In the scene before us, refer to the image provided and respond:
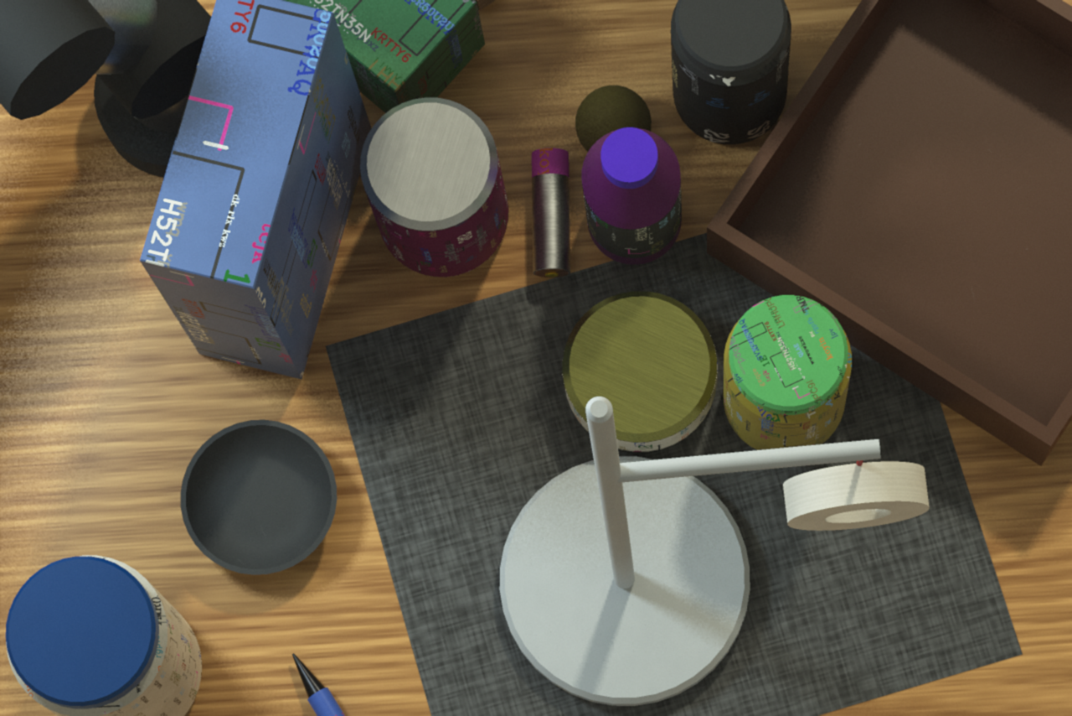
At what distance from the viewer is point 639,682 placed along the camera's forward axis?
6.256 feet

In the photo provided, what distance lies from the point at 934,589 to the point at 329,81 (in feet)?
1.422

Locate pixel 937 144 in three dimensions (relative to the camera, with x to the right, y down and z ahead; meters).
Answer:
(0.226, -0.120, 1.977)

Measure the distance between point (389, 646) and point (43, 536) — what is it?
0.668 feet

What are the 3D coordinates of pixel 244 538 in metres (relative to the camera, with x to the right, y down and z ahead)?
(-0.161, 0.100, 1.946)

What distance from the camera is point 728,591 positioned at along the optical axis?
1.915 metres

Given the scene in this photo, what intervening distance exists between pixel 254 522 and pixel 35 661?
0.198m

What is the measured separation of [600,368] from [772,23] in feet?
0.703

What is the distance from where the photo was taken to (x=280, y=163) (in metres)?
1.775

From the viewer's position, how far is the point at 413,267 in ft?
6.444

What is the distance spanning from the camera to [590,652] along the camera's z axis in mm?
1912

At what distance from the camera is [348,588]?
194.1 cm

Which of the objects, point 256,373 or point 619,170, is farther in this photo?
point 256,373

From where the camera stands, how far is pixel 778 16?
1.858 metres

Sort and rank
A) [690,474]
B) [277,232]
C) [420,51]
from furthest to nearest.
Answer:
[420,51], [277,232], [690,474]

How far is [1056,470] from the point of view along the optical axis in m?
1.936

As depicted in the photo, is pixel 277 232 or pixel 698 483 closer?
pixel 277 232
